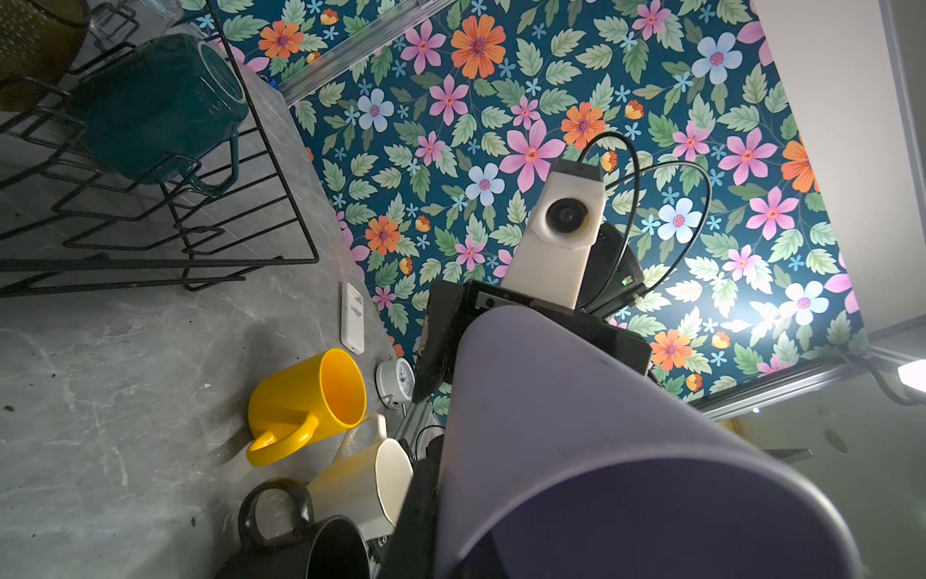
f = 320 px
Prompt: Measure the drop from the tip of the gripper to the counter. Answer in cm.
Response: 25.7

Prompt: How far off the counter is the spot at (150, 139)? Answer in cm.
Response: 7.6

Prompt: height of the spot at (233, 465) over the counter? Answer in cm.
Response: 0.0

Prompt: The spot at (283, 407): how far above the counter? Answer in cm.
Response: 5.4

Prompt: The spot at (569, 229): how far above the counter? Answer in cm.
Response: 33.7

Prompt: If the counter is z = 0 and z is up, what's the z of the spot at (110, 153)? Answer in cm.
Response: 4.2

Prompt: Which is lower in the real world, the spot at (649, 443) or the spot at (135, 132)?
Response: spot at (135, 132)

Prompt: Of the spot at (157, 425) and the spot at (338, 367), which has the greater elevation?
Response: spot at (338, 367)

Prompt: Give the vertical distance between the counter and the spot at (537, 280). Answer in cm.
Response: 31.3

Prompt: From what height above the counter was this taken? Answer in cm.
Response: 29.5

